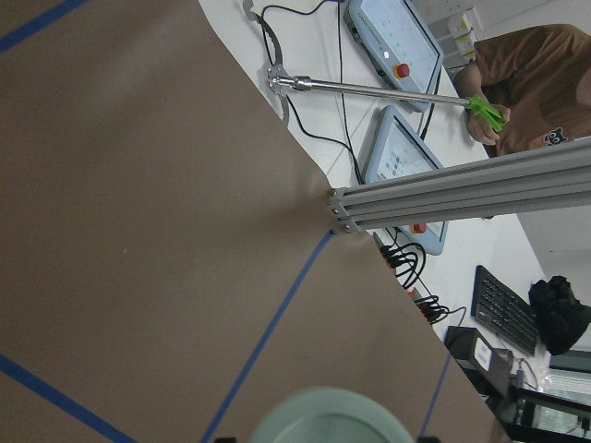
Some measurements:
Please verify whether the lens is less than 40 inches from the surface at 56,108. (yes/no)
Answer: Yes.
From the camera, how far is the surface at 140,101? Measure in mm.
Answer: About 438 millimetres.
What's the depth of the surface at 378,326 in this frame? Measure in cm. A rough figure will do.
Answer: About 67 centimetres.
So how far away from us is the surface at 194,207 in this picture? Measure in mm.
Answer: About 469 millimetres.
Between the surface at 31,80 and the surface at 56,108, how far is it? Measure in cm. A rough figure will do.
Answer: About 3 centimetres.
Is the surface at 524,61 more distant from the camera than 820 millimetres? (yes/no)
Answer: Yes.
